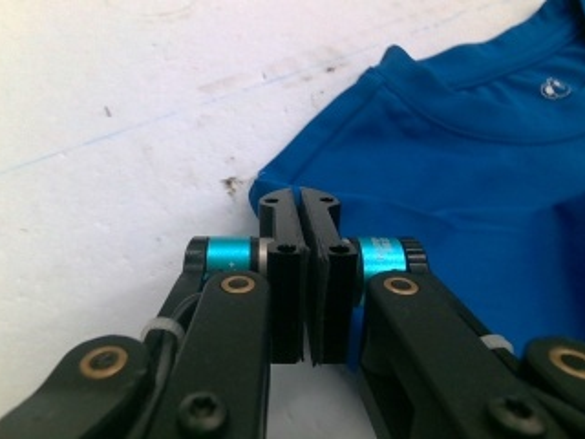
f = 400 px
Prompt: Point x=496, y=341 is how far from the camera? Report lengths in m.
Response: 0.068 m

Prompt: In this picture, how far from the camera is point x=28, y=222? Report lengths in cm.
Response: 11.9 cm

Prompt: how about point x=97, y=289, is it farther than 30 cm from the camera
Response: no

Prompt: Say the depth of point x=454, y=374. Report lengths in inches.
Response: 2.2 in

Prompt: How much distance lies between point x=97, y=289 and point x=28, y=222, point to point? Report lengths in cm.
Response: 3.4 cm

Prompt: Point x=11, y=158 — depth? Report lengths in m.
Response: 0.130 m

